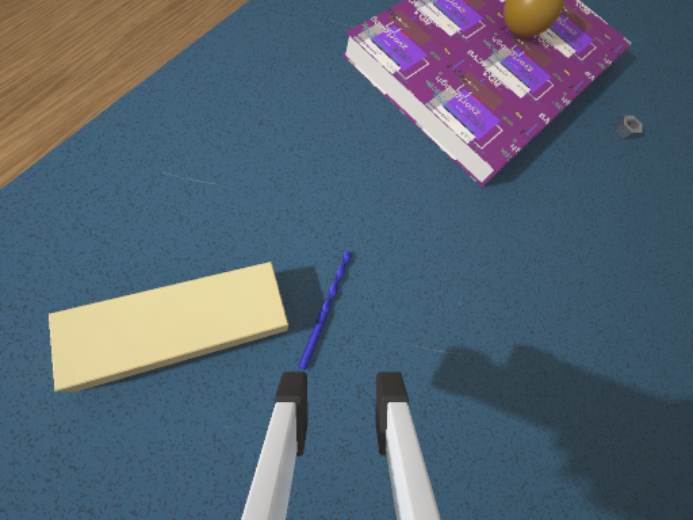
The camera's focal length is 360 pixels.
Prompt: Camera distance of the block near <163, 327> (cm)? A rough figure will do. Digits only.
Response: 16

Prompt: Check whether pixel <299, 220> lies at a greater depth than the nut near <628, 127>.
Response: No.

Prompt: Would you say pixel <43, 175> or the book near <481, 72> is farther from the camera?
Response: book near <481, 72>

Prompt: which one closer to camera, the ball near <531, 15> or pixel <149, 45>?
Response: ball near <531, 15>

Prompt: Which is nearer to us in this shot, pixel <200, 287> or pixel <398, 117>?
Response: pixel <200, 287>

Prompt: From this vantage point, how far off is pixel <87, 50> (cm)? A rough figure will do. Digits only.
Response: 94

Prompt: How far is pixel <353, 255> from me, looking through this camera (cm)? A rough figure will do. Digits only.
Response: 21

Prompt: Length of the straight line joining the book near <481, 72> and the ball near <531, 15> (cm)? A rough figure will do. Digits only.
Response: 5

